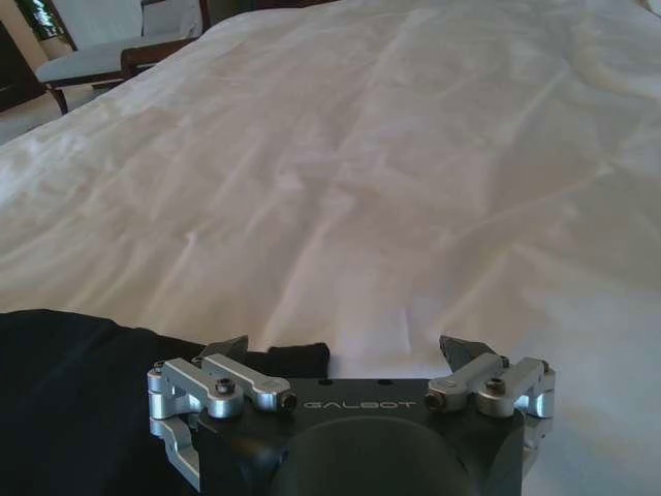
Prompt: Give me the depth of the surface at column 440, row 249.
[A] 10.9 in [B] 7.1 in
Response: [A] 10.9 in

Prompt: Distance of the shirt at column 84, row 393 from the lens?
[A] 4.5 in [B] 8.8 in
Response: [B] 8.8 in

Prompt: How far does the shirt at column 84, row 393 sit from the surface at column 25, row 275?
[A] 30.8 in [B] 8.2 in [C] 15.9 in
Response: [B] 8.2 in

Prompt: farther from camera: the surface at column 446, row 48 than the surface at column 611, row 222?
[A] Yes [B] No
Response: [A] Yes

Prompt: In terms of distance to the camera, which is greater: the surface at column 161, row 96 or the surface at column 25, row 275?
[A] the surface at column 25, row 275 [B] the surface at column 161, row 96
Response: [B] the surface at column 161, row 96

Prompt: Need depth of the surface at column 359, row 326 from the camera.
[A] 9.5 in [B] 20.9 in [C] 4.4 in [D] 45.8 in
Response: [A] 9.5 in

Prompt: Estimate the distance between the camera and the surface at column 348, row 180.
[A] 15.7 in [B] 48.6 in [C] 33.3 in [D] 22.9 in
Response: [A] 15.7 in

